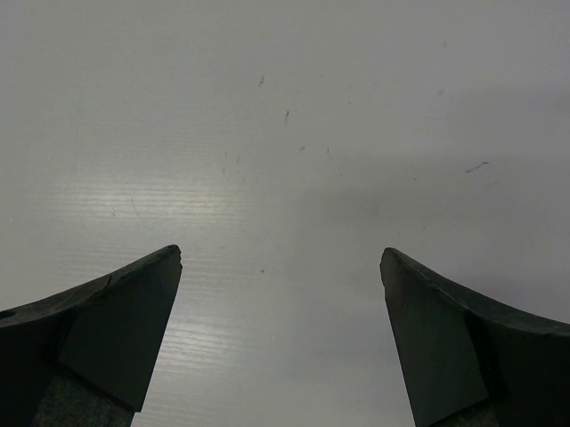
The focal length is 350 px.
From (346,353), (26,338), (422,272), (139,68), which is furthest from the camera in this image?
(139,68)

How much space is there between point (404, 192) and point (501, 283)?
9.5 centimetres

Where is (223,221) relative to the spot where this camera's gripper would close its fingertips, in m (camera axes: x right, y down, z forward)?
(-0.047, -0.010, 0.121)

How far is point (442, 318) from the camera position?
0.290ft

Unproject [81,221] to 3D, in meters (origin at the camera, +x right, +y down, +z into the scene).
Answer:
(-0.169, 0.008, 0.279)

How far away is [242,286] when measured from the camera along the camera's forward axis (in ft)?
0.87

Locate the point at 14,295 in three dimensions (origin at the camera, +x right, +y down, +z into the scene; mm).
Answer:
(-222, 67, 277)

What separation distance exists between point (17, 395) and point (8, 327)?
0.01 meters

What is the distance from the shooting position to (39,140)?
0.948ft

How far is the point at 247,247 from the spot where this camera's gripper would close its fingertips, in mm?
121

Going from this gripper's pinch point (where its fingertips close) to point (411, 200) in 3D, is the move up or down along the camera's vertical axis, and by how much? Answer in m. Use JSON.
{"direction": "up", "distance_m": 0.027}

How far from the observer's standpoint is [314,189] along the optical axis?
0.27 meters

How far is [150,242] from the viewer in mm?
273

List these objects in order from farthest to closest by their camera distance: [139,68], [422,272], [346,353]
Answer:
[139,68], [346,353], [422,272]

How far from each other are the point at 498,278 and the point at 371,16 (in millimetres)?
223

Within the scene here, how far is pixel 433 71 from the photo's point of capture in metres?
0.27

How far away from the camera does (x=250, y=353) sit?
0.26m

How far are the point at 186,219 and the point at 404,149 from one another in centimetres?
17.6

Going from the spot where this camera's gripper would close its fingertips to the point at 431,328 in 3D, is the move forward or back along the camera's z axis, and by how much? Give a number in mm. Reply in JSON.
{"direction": "back", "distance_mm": 54}

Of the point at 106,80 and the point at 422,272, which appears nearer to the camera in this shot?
the point at 422,272

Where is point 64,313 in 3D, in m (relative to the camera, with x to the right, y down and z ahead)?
(-0.051, 0.023, 0.078)

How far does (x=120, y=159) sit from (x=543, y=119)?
0.33 metres

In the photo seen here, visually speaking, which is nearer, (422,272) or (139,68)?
(422,272)

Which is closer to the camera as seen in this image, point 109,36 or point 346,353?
point 346,353

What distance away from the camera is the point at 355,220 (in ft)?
0.86

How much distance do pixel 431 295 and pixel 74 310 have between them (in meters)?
0.09

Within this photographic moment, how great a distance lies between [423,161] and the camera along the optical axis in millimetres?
263
